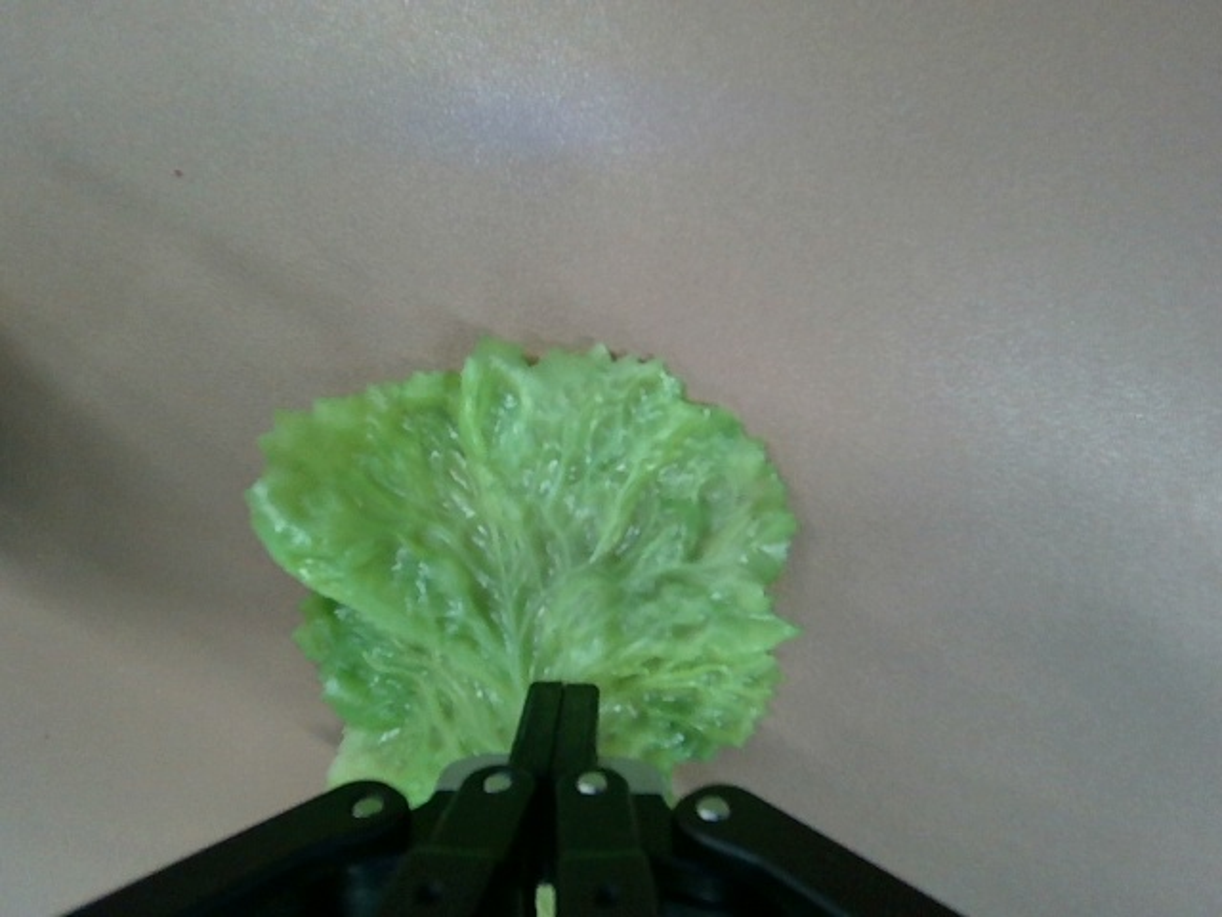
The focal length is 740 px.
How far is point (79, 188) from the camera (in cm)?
16.3
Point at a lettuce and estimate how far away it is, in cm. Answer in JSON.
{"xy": [506, 524], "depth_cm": 15.6}
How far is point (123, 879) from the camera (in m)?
0.21
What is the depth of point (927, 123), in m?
0.14
